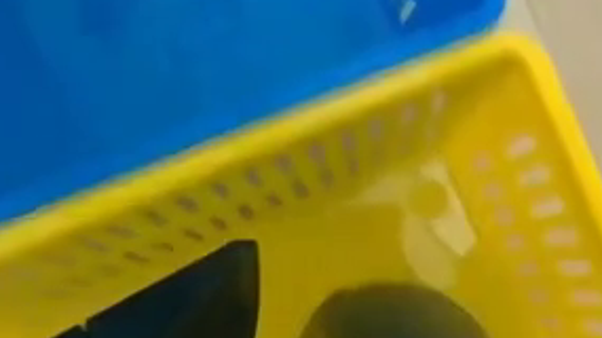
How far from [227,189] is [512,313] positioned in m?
0.080

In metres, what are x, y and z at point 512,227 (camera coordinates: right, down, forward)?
(0.050, 0.014, 0.157)

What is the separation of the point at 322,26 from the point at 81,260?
8.6 cm

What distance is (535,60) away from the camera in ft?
0.413

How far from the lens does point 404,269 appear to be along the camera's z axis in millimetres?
178

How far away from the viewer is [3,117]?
19.2cm

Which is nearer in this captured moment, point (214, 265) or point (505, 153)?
point (214, 265)

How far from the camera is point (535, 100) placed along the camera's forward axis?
129 mm

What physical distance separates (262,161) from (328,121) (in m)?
0.016

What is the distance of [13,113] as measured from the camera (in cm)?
19.1

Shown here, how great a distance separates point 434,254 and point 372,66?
0.068 meters

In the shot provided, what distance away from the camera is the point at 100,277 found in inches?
6.65

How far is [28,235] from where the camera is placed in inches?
5.17

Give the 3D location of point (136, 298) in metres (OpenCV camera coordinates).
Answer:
(-0.020, 0.016, 0.086)

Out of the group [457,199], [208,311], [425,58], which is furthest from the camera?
[457,199]

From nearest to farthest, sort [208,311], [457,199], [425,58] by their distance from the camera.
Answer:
[208,311], [425,58], [457,199]

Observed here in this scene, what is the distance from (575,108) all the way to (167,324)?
0.143 metres

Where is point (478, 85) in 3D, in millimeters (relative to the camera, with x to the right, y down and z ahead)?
(37, -17, 137)

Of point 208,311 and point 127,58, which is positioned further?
point 127,58

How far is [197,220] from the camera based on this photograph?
156 millimetres

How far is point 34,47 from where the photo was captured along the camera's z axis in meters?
0.193

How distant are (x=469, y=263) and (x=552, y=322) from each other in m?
0.027
